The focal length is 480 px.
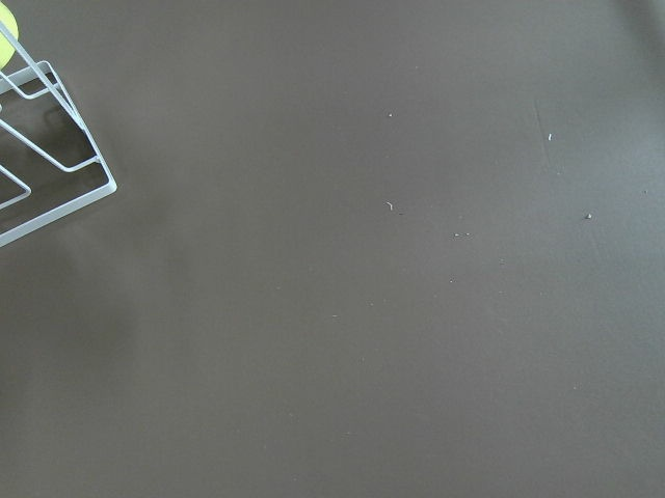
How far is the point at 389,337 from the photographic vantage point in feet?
1.25

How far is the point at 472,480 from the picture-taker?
356mm

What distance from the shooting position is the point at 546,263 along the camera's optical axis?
1.335ft

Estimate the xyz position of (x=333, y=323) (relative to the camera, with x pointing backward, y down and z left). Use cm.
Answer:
(-37.9, 5.6, 0.0)

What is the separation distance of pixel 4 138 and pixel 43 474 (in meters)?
0.27

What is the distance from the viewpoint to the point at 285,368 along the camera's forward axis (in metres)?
0.37

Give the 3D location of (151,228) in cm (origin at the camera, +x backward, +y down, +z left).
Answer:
(-38.7, -1.9, 14.6)

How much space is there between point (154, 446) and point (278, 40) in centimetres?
35.7

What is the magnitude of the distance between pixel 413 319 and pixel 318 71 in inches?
9.34

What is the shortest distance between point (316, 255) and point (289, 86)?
158mm

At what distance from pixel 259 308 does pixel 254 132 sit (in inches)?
6.04

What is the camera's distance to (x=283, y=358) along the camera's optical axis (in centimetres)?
36.9

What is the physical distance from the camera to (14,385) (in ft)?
1.14

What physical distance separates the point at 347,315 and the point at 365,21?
28.1 cm

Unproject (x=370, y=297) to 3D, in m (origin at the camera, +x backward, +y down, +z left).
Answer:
(-0.387, 0.036, -0.030)

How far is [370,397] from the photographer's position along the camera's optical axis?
36.6cm

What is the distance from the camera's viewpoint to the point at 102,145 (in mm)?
403

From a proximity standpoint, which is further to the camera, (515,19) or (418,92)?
(515,19)

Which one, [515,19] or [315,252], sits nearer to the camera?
[315,252]

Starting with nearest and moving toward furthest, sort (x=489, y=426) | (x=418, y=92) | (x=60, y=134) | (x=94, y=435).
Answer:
(x=94, y=435)
(x=489, y=426)
(x=60, y=134)
(x=418, y=92)

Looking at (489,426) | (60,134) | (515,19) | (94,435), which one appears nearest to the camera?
(94,435)

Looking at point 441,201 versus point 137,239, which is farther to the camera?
point 441,201

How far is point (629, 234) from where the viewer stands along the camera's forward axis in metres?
0.42
